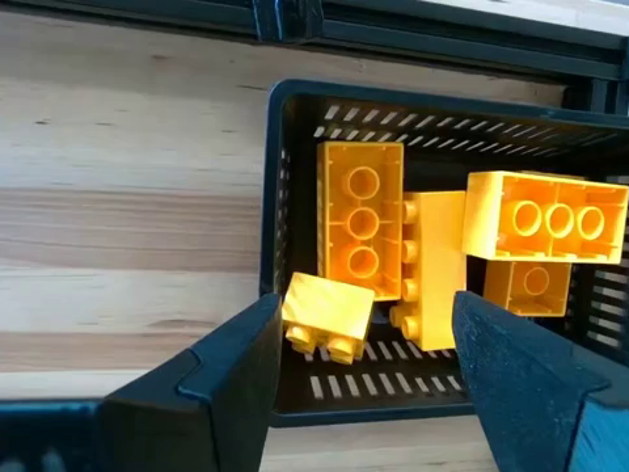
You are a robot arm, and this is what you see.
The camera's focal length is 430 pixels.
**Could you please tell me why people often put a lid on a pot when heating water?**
A lid traps heat and steam, so the water boils faster and uses less energy.

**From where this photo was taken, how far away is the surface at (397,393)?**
The camera sees the surface at (397,393) at a depth of 158 millimetres.

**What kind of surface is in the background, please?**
A light wooden surface

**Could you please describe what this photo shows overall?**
A dark plastic basket with slotted sides holds several yellow-orange toy building blocks lying at different angles. Two dark gripper fingers reach in from the bottom of the view. Pale wood with visible grain can be seen around the basket.

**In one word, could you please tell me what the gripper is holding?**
Nothing

